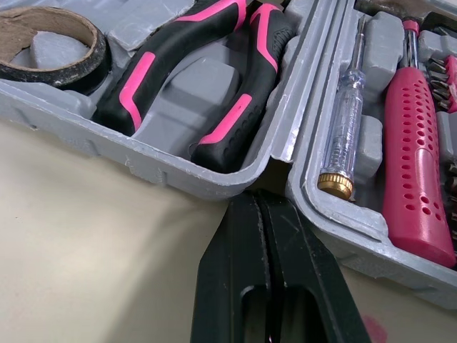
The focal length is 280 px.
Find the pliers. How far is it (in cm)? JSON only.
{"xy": [246, 86], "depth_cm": 10.2}
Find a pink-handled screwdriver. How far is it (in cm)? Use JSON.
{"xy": [418, 163], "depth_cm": 9.9}
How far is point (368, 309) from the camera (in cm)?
8.9
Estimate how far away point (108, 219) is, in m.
0.090
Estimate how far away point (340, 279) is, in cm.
5.8
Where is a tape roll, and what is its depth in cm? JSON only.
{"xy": [42, 24], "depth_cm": 10.3}
